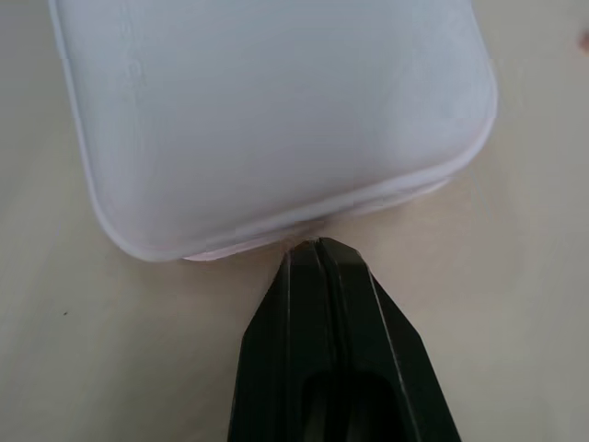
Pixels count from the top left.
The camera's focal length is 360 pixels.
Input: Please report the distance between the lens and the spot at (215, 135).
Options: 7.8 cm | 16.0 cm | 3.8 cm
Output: 7.8 cm
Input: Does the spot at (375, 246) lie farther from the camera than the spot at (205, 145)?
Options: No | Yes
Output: Yes
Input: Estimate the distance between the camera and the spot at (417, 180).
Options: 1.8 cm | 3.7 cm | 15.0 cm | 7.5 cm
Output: 7.5 cm
